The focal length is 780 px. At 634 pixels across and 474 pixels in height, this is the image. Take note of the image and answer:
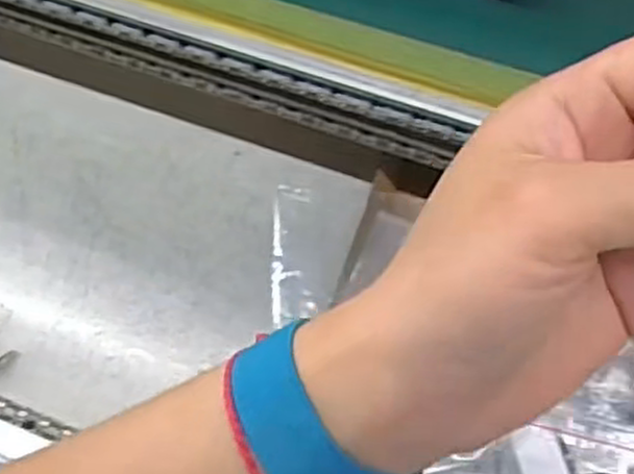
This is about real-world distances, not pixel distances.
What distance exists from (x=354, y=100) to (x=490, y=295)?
0.192 m

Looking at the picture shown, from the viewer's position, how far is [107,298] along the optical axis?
440 mm

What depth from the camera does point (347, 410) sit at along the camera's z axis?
0.613 ft

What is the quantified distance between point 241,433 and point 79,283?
270mm

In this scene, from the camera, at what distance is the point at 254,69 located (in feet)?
1.162

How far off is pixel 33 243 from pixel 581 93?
354 mm

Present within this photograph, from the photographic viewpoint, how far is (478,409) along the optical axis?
7.32 inches

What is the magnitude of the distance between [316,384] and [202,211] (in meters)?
0.265

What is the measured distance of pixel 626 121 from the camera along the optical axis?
0.593ft

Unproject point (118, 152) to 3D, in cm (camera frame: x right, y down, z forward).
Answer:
(-11.2, -5.0, 46.9)

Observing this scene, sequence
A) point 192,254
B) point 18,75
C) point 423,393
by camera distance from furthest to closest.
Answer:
point 18,75 > point 192,254 > point 423,393

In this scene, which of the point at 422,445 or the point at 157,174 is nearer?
the point at 422,445

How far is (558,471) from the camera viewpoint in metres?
0.326

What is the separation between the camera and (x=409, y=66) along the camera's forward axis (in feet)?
1.052

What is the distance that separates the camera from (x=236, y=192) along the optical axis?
444 mm

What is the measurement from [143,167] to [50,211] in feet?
0.182

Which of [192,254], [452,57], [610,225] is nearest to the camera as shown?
[610,225]

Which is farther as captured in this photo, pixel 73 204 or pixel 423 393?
pixel 73 204

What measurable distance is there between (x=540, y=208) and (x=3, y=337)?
358mm

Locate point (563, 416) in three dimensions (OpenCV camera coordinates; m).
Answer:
(0.104, 0.076, 0.328)

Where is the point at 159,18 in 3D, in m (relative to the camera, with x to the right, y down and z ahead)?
(-0.071, -0.100, 0.362)

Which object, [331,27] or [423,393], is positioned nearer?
[423,393]

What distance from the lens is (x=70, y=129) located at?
47.9 centimetres
